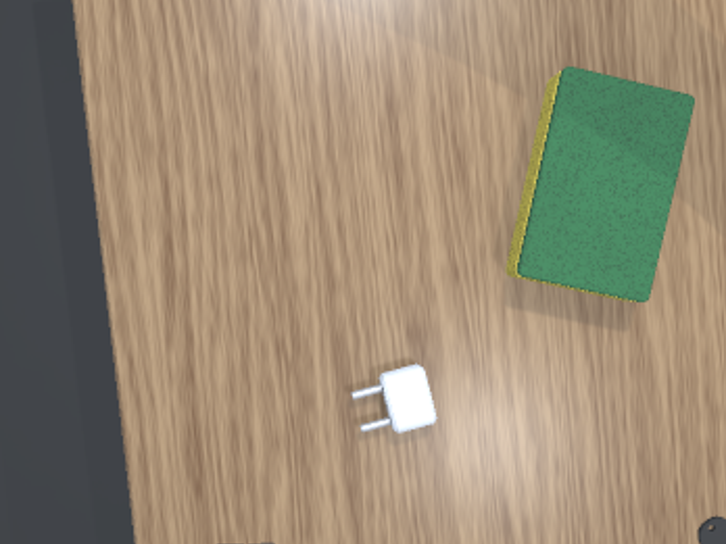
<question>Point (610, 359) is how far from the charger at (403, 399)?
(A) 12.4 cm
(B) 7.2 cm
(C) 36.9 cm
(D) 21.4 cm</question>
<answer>A</answer>
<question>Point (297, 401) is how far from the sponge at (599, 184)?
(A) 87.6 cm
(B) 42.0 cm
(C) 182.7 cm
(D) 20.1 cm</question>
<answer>D</answer>
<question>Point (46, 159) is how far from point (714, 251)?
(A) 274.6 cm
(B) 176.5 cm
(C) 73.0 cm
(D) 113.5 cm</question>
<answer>D</answer>
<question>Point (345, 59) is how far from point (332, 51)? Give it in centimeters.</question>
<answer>0.8 cm</answer>
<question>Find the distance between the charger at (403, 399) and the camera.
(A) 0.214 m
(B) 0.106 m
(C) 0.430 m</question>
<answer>C</answer>
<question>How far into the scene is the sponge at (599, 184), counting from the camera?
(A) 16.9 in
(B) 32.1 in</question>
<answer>A</answer>
